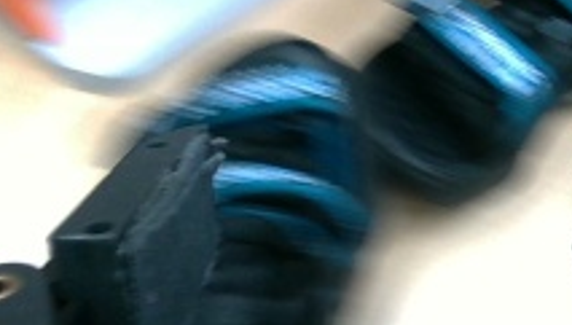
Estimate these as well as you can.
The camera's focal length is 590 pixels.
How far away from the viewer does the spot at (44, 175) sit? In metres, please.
0.228 metres
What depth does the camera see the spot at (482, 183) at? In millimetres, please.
208 millimetres
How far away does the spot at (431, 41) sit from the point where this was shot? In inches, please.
8.5 inches
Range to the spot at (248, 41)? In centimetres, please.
27.8 centimetres
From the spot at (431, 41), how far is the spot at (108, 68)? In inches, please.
5.1 inches
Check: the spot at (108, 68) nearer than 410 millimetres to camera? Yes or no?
Yes
